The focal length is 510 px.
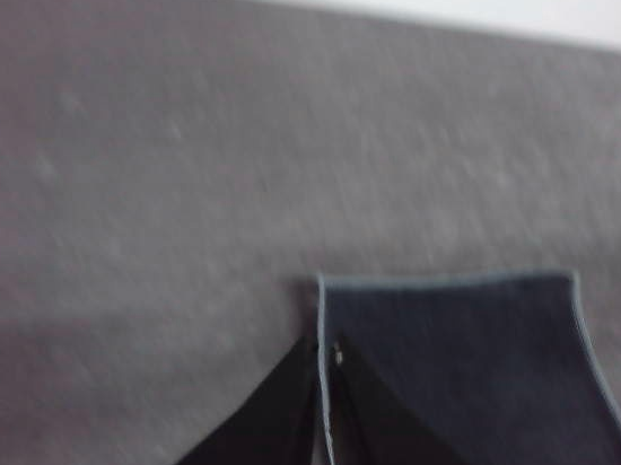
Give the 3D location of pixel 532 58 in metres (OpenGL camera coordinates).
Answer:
(0.325, 0.256, -0.746)

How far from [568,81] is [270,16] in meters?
0.451

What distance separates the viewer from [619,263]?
1.752ft

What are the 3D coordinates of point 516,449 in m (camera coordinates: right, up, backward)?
(0.148, -0.156, -0.368)

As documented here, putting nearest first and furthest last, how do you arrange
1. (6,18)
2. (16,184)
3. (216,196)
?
(16,184) < (216,196) < (6,18)

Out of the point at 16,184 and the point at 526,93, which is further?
the point at 526,93

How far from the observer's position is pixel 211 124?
0.454 metres

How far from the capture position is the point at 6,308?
313mm

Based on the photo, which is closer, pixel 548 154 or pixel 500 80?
pixel 548 154

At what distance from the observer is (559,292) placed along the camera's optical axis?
0.473 metres

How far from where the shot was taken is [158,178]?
1.321 ft

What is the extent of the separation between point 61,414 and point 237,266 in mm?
145

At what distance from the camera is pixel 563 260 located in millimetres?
508

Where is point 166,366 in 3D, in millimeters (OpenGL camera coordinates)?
(-90, -84, -324)

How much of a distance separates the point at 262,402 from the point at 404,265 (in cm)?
35.4

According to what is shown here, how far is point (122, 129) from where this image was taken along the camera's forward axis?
418 millimetres

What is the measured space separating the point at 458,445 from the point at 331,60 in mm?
411

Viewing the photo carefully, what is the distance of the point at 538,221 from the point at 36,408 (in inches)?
18.46

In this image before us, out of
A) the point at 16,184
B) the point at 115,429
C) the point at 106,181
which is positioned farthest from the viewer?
the point at 106,181

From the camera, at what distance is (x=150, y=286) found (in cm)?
35.0

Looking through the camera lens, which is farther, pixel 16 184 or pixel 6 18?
pixel 6 18

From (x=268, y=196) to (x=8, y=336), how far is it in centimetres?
20.8

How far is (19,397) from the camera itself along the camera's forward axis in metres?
0.289
